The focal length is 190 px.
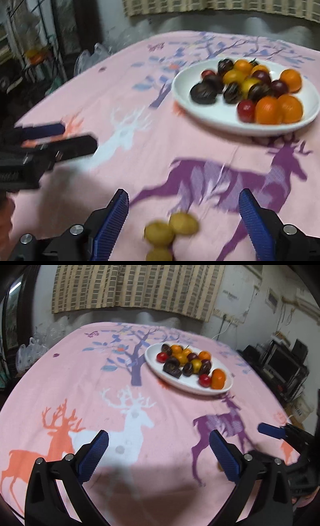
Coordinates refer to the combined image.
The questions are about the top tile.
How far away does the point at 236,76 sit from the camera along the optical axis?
0.304 m

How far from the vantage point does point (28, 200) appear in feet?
0.719

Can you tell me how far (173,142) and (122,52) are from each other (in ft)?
1.638

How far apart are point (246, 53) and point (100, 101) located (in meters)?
0.389

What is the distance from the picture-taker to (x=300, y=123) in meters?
0.186

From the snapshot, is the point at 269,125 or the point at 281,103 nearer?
the point at 269,125

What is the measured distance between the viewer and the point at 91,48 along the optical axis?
4.917ft

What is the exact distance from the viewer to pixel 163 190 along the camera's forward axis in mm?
199

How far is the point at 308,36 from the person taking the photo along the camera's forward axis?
694mm

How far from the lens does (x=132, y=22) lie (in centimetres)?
131.5

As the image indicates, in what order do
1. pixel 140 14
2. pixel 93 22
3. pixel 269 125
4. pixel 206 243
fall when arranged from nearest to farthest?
pixel 206 243
pixel 269 125
pixel 140 14
pixel 93 22

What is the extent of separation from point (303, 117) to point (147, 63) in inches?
16.09

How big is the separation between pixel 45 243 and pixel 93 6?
178.5 cm

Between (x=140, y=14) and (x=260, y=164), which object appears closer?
(x=260, y=164)

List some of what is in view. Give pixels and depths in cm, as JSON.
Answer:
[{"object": "white oval ceramic plate", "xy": [311, 114], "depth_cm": 20.1}]

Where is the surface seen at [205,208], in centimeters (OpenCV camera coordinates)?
(4.3, 7.7, 17.2)

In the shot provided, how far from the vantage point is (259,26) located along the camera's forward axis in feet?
2.762

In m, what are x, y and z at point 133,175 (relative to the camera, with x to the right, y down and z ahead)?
(-0.033, 0.054, 0.225)
